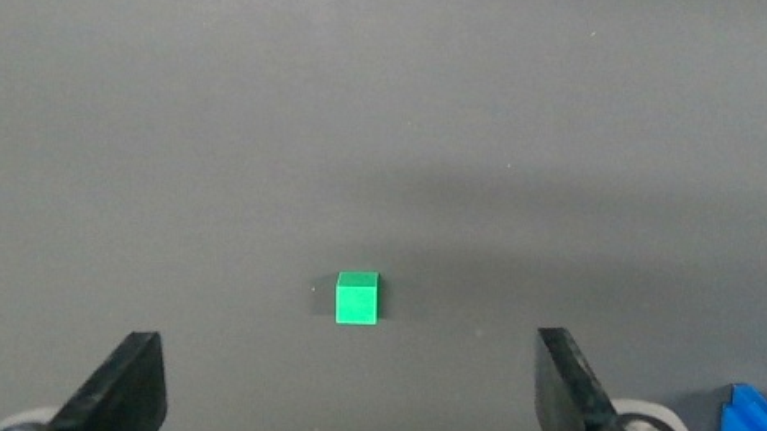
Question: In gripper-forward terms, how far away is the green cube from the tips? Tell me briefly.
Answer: It's 15.5 inches.

